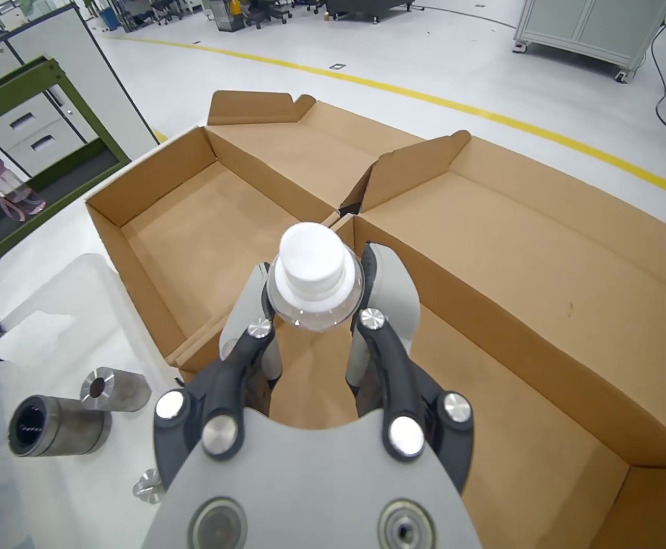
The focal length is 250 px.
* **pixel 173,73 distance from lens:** 104 inches.
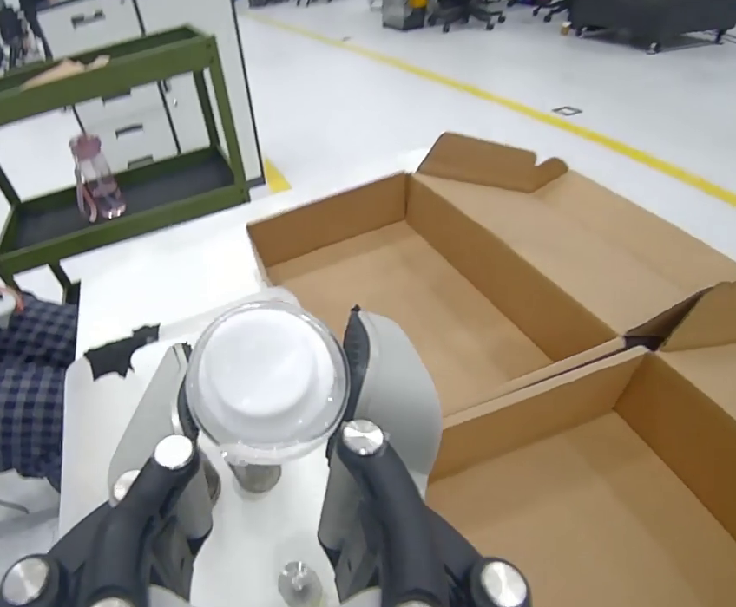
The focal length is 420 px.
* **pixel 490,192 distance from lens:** 22 inches.
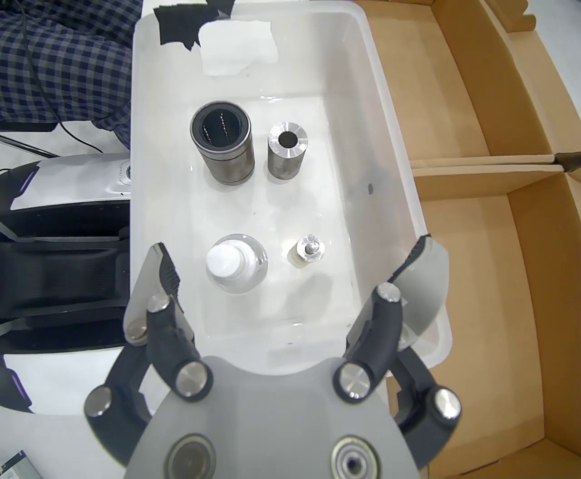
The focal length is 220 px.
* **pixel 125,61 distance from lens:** 14 inches.
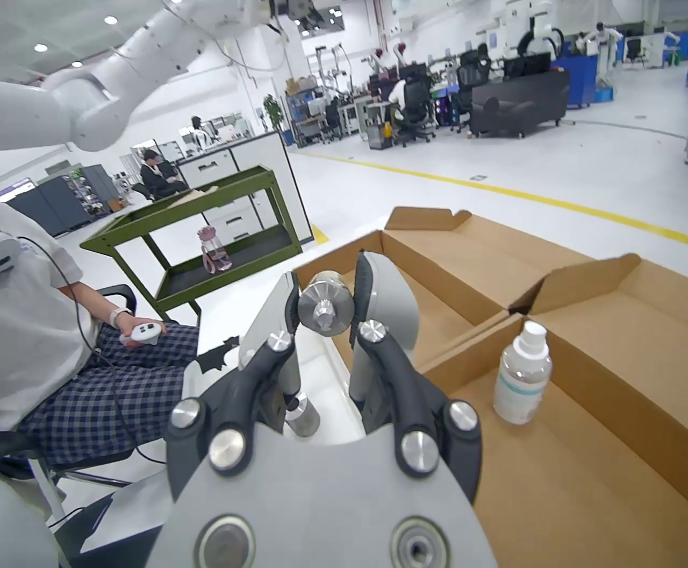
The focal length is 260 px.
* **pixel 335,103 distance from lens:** 214 inches.
